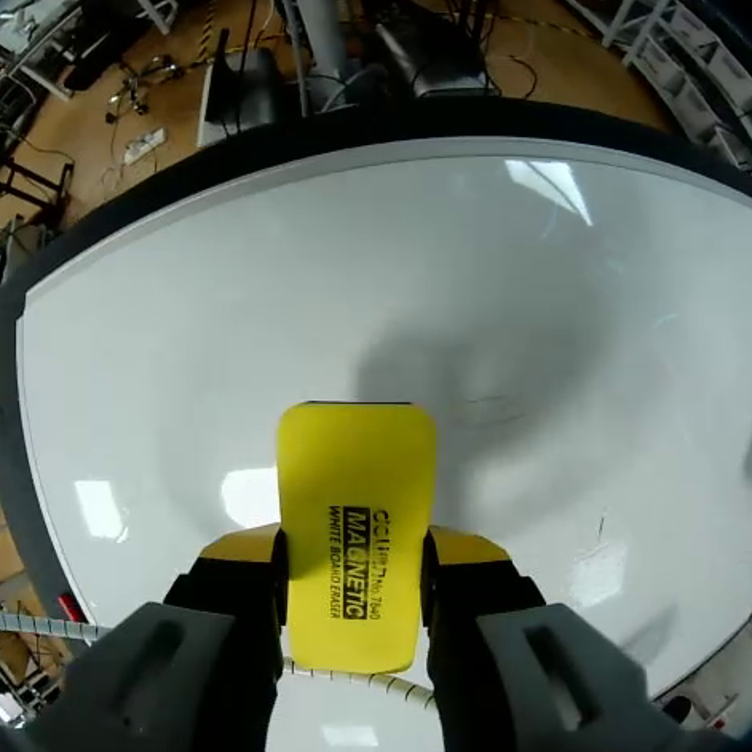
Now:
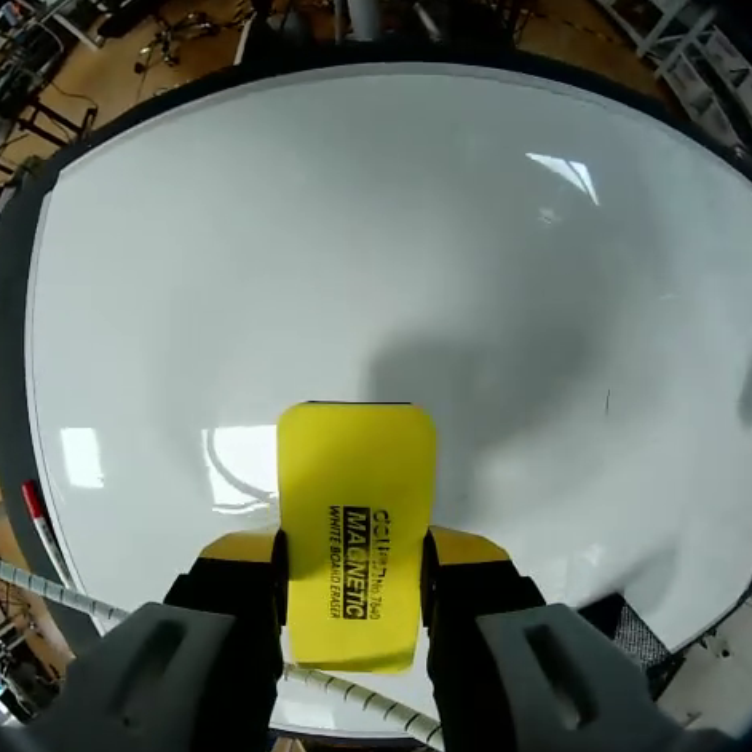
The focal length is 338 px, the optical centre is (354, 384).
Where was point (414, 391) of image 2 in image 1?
hidden
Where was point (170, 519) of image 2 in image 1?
hidden
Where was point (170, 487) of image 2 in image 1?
hidden
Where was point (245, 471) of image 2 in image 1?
hidden
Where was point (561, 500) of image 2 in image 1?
hidden
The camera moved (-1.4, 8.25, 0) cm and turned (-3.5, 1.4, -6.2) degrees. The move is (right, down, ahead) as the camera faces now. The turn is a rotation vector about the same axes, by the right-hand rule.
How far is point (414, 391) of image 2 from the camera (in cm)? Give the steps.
Match in image 1: hidden, so can't triangulate
Estimated depth: about 17.0 cm
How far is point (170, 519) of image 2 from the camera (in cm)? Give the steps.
Match in image 1: hidden, so can't triangulate
Estimated depth: about 18.9 cm
